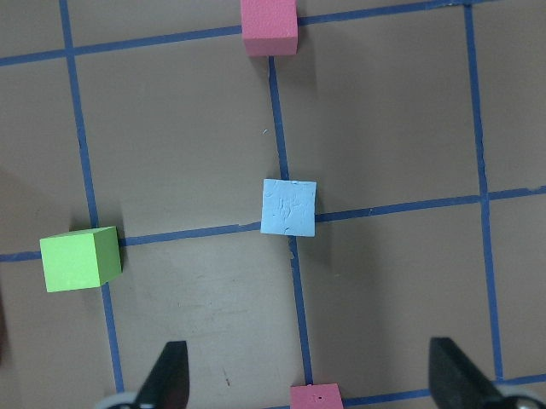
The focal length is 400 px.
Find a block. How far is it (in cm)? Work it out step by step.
Location: (80, 259)
Endpoints: (77, 230), (84, 287)
Apparent size = sqrt((84 - 77)^2 + (287 - 230)^2) = 57 px
Actual size ≈ 6.4 cm
Depth = focal length * actual size / apparent size = 400 * 6.4 / 57 = 44.9 cm
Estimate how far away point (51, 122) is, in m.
0.486
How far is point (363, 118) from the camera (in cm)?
48.2
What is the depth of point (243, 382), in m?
0.503
